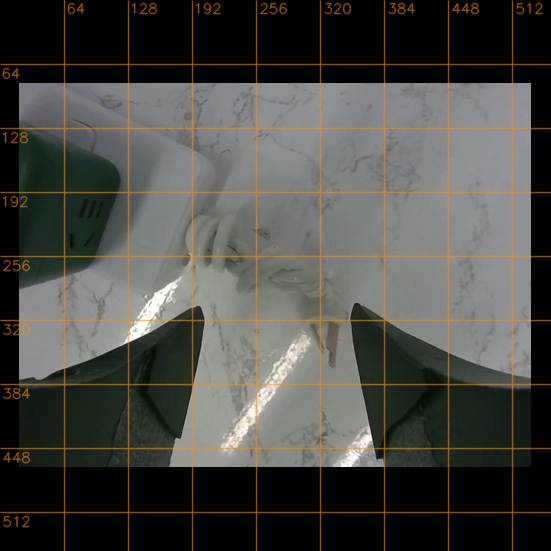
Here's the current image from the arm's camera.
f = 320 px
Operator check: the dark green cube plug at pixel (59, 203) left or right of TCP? left
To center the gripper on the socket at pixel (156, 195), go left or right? left
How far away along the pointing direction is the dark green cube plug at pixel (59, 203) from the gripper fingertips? 0.6 inches
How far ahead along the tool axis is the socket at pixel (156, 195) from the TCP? 2.0 inches
